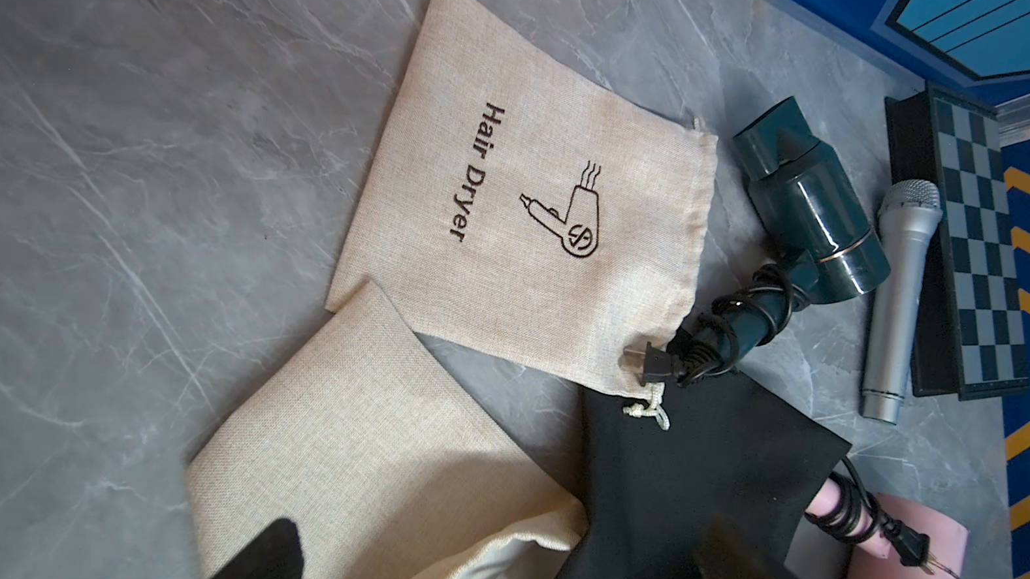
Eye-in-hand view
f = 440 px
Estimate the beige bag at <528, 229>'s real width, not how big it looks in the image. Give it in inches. 9 in.
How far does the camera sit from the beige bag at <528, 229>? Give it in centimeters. 30 cm.
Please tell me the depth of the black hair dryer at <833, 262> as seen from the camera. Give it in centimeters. 36 cm.
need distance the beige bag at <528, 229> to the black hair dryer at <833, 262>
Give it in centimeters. 26 cm.
